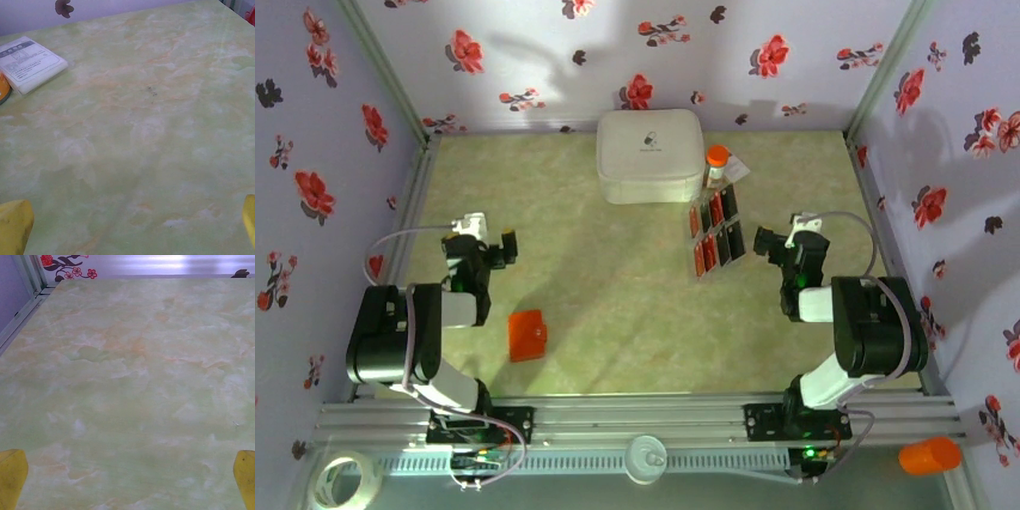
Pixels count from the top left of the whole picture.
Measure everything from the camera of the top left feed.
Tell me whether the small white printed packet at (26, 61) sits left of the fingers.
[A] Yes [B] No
A
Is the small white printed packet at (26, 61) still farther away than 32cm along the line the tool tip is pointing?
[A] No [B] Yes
A
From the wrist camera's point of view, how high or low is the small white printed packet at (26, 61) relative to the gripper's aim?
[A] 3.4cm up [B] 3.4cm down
A
